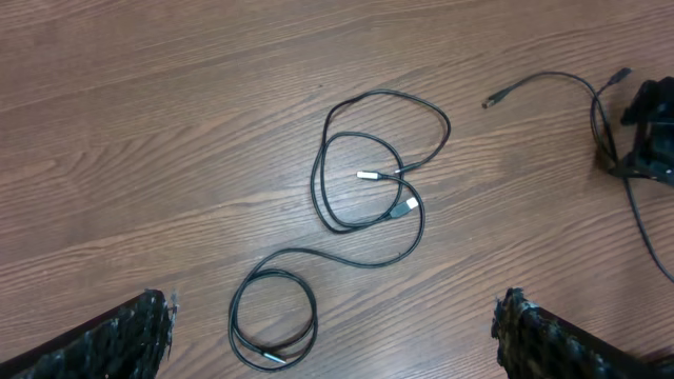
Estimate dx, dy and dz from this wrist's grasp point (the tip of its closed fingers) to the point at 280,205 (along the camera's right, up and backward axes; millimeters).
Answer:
(-77, 12, -371)

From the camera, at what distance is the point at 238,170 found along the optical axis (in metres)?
0.472

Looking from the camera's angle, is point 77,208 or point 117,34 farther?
point 117,34

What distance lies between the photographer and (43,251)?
438 mm

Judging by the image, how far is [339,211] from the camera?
18.49 inches

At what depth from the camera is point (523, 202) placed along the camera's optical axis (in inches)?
19.14

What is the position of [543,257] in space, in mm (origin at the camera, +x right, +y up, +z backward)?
(287, -94, -474)

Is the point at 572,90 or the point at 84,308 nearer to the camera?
the point at 84,308

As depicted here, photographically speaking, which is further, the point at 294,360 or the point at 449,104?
the point at 449,104

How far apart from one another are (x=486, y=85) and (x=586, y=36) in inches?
7.68

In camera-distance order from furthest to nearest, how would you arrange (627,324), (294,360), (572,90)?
(572,90) > (627,324) > (294,360)

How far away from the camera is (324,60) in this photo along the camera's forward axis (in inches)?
19.97

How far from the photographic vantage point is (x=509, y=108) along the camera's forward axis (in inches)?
20.08

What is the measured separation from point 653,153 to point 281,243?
0.469 meters

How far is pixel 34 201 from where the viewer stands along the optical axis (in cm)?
44.8

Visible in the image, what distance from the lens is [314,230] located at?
1.521ft

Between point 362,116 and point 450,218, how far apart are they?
190mm

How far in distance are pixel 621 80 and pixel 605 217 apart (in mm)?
223

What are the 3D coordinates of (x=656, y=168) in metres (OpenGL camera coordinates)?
(0.385, 0.025, -0.409)

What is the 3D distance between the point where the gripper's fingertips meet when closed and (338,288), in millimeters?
370

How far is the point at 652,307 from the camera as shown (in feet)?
1.545

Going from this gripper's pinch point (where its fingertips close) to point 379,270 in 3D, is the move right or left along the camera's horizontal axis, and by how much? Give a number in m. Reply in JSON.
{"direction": "right", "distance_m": 0.057}

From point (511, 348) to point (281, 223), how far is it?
1.281 ft

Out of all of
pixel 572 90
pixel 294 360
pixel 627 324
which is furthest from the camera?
pixel 572 90

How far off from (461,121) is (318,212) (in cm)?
25.0

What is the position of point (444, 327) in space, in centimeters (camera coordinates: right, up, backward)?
(14.1, -18.3, -45.1)

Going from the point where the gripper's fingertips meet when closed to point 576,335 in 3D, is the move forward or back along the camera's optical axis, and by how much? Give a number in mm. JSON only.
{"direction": "back", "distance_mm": 25}
